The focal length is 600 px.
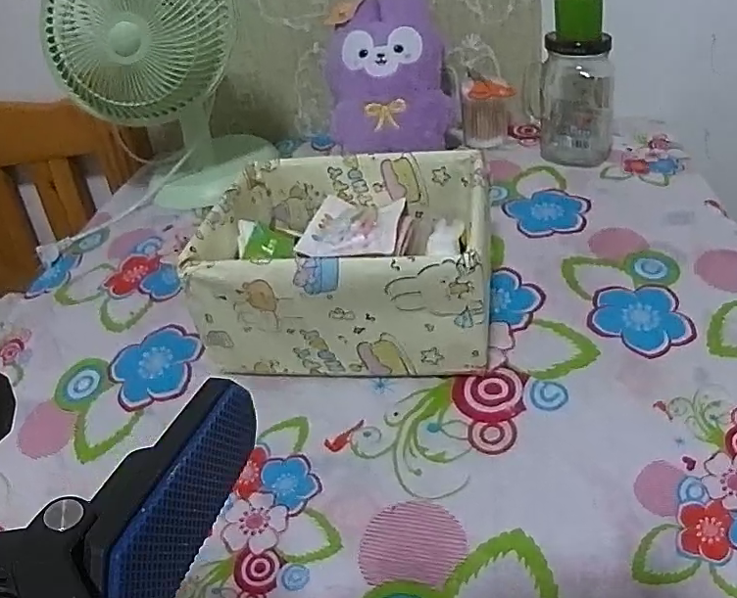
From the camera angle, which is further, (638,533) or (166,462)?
(638,533)

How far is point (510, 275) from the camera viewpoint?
1.595 ft

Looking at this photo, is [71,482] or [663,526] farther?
[71,482]

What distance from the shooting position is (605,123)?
596 millimetres

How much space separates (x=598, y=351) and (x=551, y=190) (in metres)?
0.244

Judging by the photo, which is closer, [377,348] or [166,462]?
[166,462]

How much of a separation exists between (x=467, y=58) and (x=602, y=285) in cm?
39.3

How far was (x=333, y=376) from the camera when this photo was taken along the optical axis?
0.426 meters

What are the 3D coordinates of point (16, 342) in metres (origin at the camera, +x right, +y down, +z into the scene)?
(-0.341, 0.052, 0.508)

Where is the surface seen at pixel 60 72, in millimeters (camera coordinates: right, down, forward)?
(-345, -222, 559)

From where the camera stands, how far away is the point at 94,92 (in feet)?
1.852

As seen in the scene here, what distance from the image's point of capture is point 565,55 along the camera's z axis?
1.838ft

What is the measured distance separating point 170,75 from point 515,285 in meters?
0.392

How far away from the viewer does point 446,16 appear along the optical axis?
68.0 cm

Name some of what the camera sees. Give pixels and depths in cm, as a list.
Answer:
- pale yellow fabric box (342, 273): 35.9 cm

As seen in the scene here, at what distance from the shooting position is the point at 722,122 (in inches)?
27.30

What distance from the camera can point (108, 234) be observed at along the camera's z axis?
0.656m

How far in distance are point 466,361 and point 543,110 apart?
36.9 centimetres
